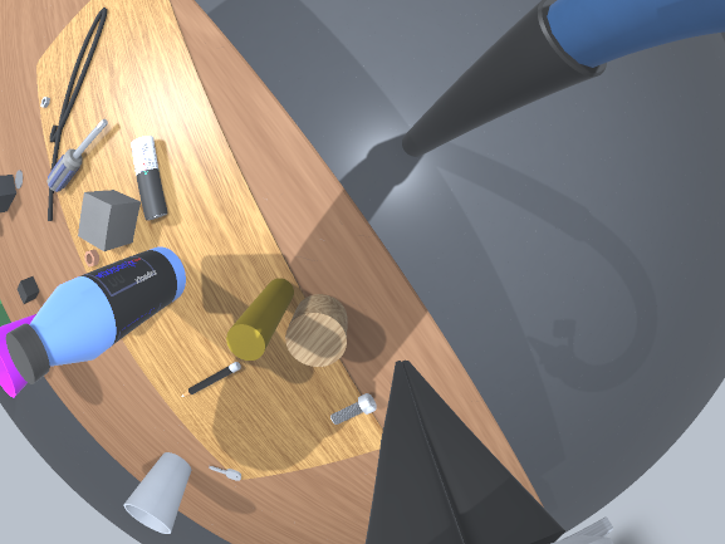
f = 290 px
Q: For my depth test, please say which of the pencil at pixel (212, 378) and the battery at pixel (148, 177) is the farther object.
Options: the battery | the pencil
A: the pencil
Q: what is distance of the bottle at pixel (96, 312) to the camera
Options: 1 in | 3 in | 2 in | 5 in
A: 5 in
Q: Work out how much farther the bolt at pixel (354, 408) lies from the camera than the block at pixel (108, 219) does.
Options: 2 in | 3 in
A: 3 in
